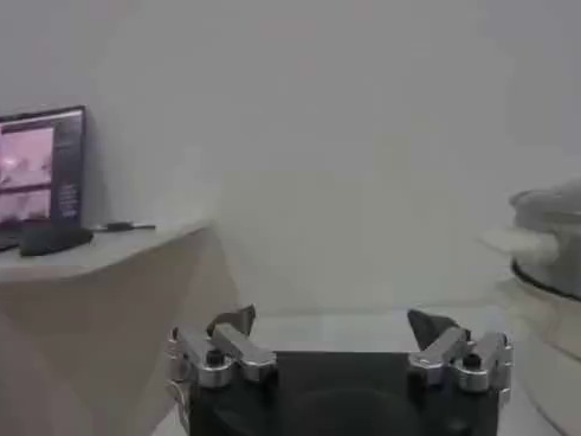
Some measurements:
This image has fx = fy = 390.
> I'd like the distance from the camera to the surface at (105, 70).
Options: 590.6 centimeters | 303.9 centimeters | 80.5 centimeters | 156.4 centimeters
80.5 centimeters
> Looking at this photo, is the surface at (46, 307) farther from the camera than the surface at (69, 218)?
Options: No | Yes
Yes
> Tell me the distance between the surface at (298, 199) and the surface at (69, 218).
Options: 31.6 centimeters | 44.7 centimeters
44.7 centimeters
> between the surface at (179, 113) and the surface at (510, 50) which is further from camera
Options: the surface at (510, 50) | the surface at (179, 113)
the surface at (179, 113)
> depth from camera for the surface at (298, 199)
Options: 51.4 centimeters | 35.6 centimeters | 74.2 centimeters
74.2 centimeters
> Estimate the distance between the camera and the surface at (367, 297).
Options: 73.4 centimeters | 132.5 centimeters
73.4 centimeters
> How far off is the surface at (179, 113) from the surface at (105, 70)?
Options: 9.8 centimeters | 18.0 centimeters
18.0 centimeters
